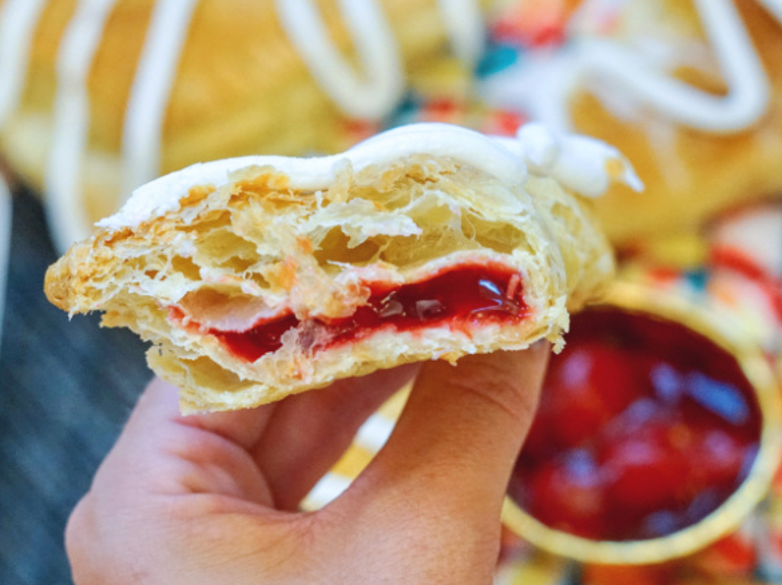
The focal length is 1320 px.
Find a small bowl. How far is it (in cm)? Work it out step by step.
Position in the image: (734, 500)
Edges: (614, 561), (739, 337)
Apparent size = √((739 − 614)² + (561 − 337)²) = 257 px
Physical size ≈ 6.3 cm
Distance = focal length × physical size / apparent size = 1320 × 6.3 / 257 = 32.4 cm
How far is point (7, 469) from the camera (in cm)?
36.0
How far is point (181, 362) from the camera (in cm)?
22.5
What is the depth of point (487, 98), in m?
0.385
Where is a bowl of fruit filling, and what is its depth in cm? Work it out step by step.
Position in the image: (646, 434)
Edges: (552, 552), (729, 327)
Apparent size = √((729 − 552)² + (552 − 327)²) = 286 px
Physical size ≈ 7.1 cm
Distance = focal length × physical size / apparent size = 1320 × 7.1 / 286 = 32.8 cm
